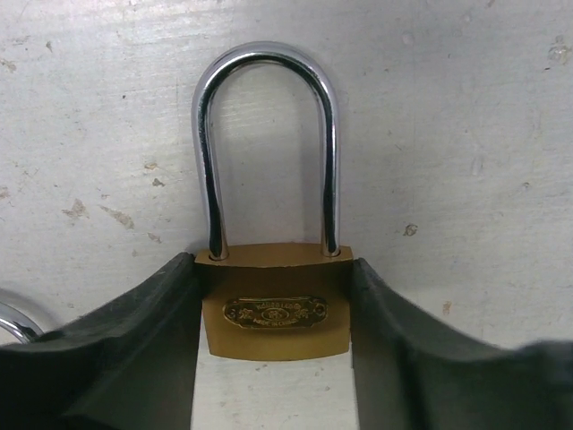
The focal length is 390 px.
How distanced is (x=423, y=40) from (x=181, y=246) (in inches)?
4.29

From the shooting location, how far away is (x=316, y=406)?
188mm

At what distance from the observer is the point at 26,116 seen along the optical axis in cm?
12.6

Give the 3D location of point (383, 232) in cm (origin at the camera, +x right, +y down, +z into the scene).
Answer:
(3.7, 0.7, 14.7)

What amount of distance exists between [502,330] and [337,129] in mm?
119

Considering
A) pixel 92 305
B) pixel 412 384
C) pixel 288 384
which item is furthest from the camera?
pixel 288 384

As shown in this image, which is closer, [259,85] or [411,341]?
[411,341]

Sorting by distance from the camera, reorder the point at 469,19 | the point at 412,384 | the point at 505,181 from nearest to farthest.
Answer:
the point at 412,384 < the point at 469,19 < the point at 505,181

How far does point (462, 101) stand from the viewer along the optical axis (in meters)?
0.126

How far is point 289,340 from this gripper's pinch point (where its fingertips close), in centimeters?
3.0

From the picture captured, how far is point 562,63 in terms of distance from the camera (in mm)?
121

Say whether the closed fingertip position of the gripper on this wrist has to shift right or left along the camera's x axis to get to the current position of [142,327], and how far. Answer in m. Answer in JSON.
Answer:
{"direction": "left", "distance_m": 0.027}

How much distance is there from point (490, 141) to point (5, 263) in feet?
0.610

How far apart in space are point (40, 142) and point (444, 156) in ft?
0.451

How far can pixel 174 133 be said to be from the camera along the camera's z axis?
0.129m

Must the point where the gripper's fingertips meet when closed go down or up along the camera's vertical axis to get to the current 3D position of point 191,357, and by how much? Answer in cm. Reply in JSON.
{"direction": "down", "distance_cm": 2.5}

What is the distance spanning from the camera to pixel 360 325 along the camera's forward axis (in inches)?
4.48

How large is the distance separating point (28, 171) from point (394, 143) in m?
0.127

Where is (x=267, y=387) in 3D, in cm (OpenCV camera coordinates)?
(-0.9, 8.2, 18.2)

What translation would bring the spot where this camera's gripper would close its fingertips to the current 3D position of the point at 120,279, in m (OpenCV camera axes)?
(-0.062, 0.007, 0.005)

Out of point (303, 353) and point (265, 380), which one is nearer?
point (303, 353)

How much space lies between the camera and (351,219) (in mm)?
144

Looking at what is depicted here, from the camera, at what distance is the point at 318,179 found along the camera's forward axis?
0.137 m

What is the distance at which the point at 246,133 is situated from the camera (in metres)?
0.130

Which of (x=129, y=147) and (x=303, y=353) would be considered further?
(x=303, y=353)

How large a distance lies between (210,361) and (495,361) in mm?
154

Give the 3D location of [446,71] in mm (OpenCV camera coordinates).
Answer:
(50, -45, 122)
